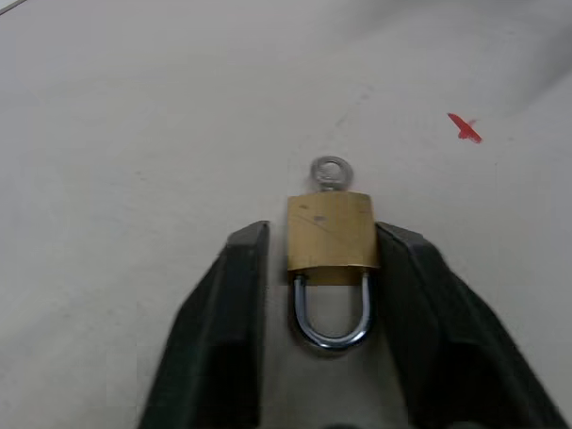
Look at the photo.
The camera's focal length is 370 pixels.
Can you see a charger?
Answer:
no
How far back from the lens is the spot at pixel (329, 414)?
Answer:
The spot at pixel (329, 414) sits 3.2 inches from the camera.
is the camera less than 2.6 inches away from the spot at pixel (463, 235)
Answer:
no
